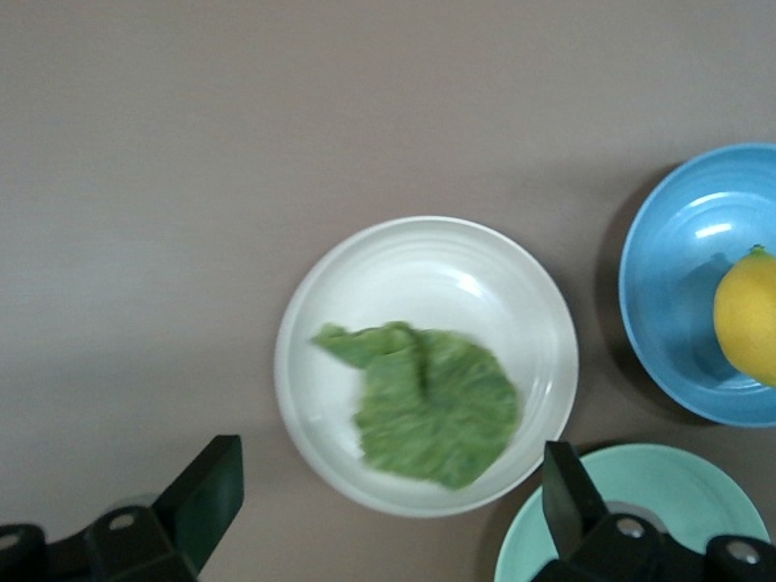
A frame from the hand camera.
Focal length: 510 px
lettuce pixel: <428, 404>
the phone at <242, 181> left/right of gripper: no phone in this image
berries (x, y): not in this picture
